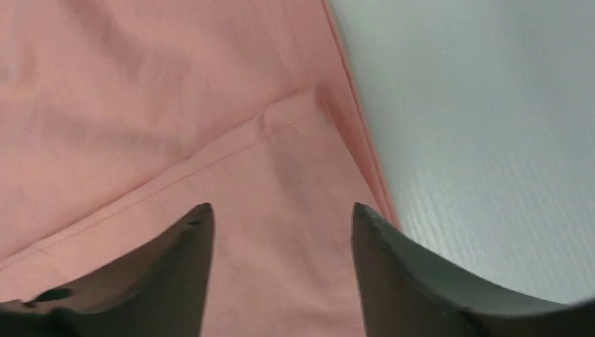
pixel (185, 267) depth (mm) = 106
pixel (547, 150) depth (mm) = 190
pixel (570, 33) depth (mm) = 188
